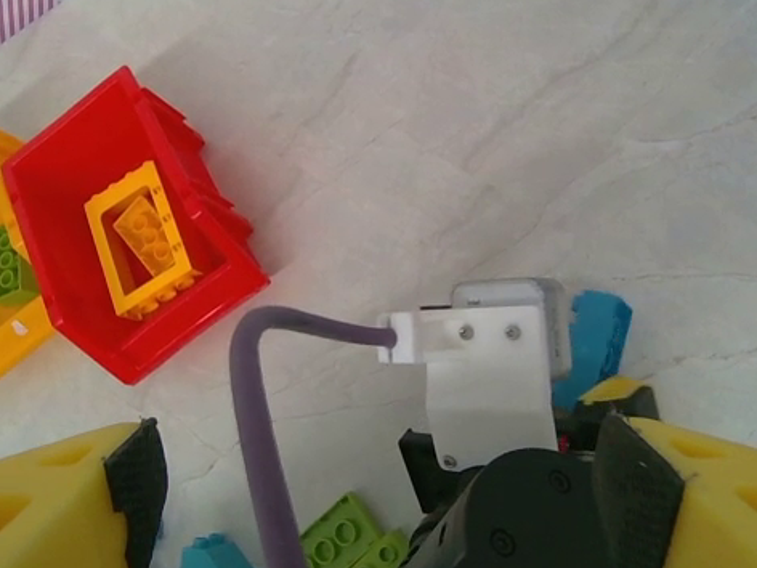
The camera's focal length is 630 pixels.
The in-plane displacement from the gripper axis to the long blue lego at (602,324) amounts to 12 centimeters to the right and 12 centimeters down.
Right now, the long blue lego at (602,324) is 26 centimeters from the gripper tips.
